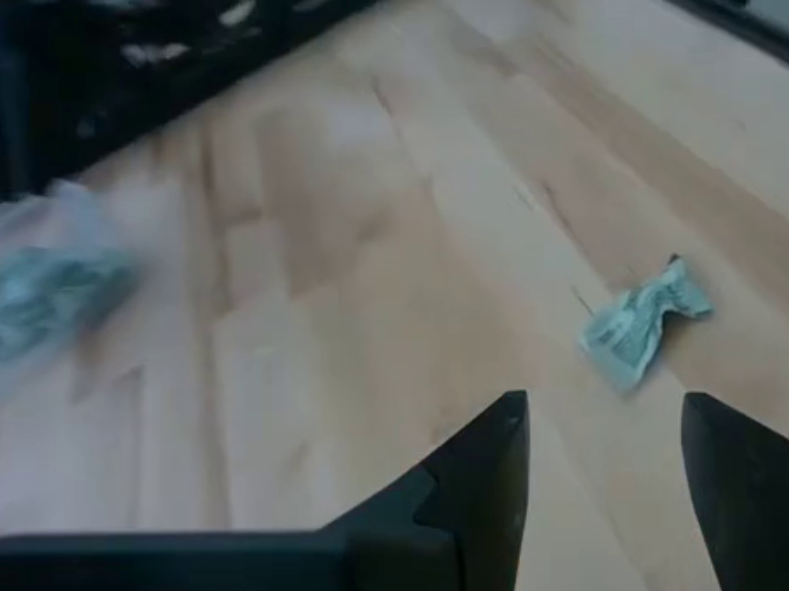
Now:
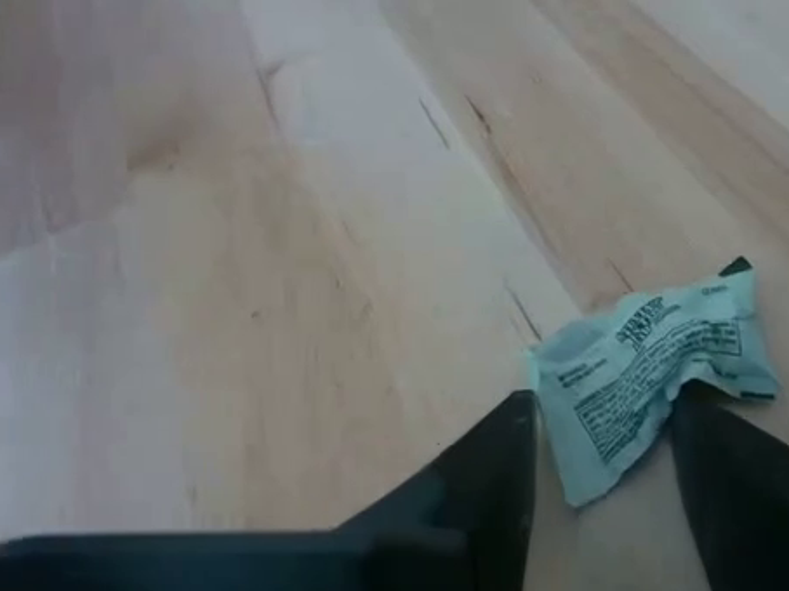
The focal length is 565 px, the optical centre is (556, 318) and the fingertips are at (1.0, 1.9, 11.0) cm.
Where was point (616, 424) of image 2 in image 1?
[633, 349]
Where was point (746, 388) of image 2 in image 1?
[696, 311]
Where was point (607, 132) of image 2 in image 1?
[620, 193]
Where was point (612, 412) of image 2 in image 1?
[630, 345]
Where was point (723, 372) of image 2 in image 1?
[678, 310]
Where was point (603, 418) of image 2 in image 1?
[626, 349]
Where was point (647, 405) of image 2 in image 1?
[647, 334]
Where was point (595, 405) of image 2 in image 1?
[621, 346]
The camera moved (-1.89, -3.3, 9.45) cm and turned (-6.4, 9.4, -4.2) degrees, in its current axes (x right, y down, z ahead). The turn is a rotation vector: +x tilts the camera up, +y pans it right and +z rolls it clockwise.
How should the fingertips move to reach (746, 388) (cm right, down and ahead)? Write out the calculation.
Same point in image 1: (696, 311)
Lens distortion: small
Corrected for the turn = (696, 311) rotated by (6.4, -9.4, 4.2) degrees = (604, 255)
Shift in x = 604 - 746 = -142 px
Pixels from centre = 604 - 556 = 48 px
Depth = (focal length × move right - pixels from centre × move ahead) / shift = (565 × (-1.89) - 48 × 9.45) / (-142) = (-1067.85 - 453.6) / (-142) = -1521.45 / (-142) = 10.7 cm
Right of the camera = (x - centre x) × depth / focal length = (746 - 556) × 10.7 / 565 = 3.6 cm
Down from the camera = (y - centre y) × depth / focal length = (388 - 318) × 10.7 / 565 = 1.3 cm
From the fingertips = (right, down, depth) - fingertips = (3.6, 1.3, 10.7) - (1.0, 1.9, 11.0) = (2.6, -0.6, -0.3) cm
Would closing now pinch that exact spot? maybe
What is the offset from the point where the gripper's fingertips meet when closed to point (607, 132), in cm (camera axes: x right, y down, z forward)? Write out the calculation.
Same point in image 1: (620, 193)
Lens distortion: small
Corrected for the turn = (620, 193) rotated by (6.4, -9.4, 4.2) degrees = (539, 128)
Shift in x = 539 - 607 = -68 px
Pixels from centre = 539 - 556 = -17 px
Depth = (focal length × move right - pixels from centre × move ahead) / shift = (565 × (-1.89) - (-17) × 9.45) / (-68) = (-1067.85 - (-160.65)) / (-68) = -907.2 / (-68) = 13.3 cm
Right of the camera = (x - centre x) × depth / focal length = (607 - 556) × 13.3 / 565 = 1.2 cm
Down from the camera = (y - centre y) × depth / focal length = (132 - 318) × 13.3 / 565 = -4.4 cm
From the fingertips = (right, down, depth) - fingertips = (1.2, -4.4, 13.3) - (1.0, 1.9, 11.0) = (0.2, -6.3, 2.3) cm
Would closing now pinch that exact spot? no
